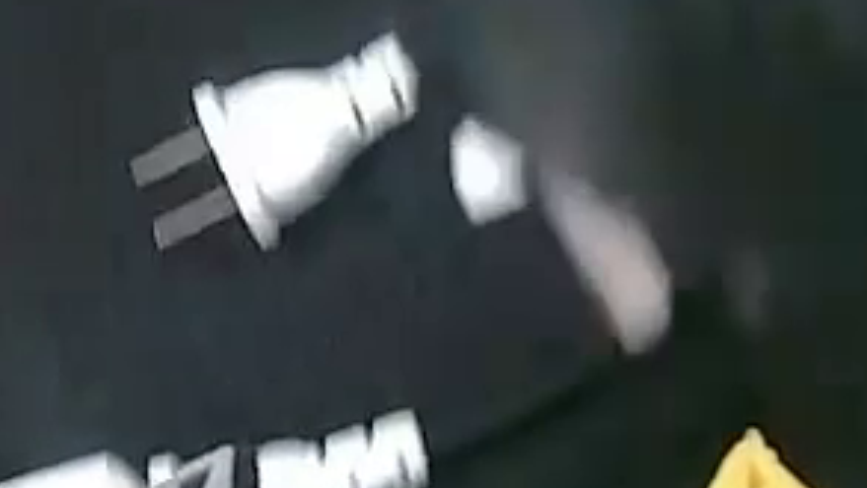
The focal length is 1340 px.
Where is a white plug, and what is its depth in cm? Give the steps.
Location: (279, 134)
Opposite edges: (156, 242), (370, 42)
Span in the image = √((370 − 156)² + (242 − 42)²) = 293 px
Physical span ≈ 5.1 cm
Depth = focal length × physical span ÷ span in the image = 1340 × 5.1 ÷ 293 = 23.3 cm
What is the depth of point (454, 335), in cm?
20.9
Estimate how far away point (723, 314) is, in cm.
19.4
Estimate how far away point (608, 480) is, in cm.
19.3
